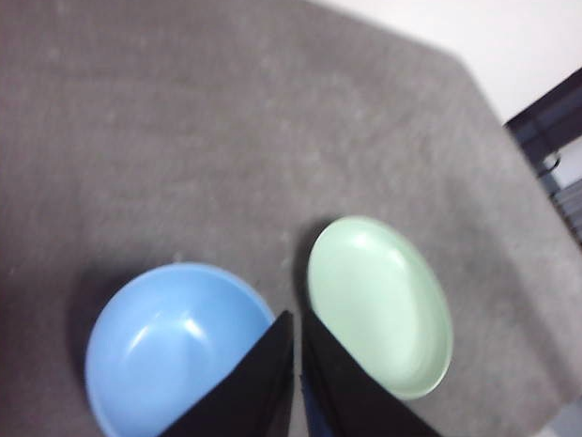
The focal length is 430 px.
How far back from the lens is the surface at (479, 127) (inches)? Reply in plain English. Close to 37.3 inches.
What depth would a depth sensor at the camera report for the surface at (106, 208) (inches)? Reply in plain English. Estimated at 14.4 inches.
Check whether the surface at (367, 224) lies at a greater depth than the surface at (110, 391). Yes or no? yes
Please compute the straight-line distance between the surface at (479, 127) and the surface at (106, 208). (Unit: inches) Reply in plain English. It's about 33.1 inches.
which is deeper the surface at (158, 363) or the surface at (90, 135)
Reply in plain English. That would be the surface at (90, 135).
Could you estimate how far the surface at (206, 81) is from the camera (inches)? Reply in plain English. 20.2 inches or so.
